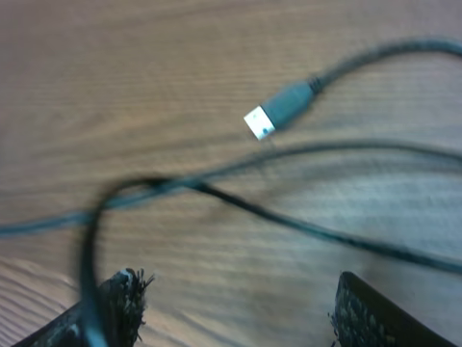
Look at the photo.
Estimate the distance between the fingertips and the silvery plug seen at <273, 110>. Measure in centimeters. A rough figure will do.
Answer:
12 centimeters away.
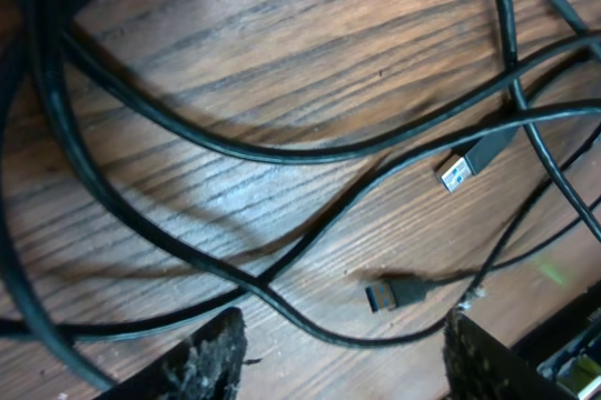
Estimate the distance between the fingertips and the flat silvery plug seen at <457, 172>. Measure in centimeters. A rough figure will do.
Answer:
8 centimeters away.
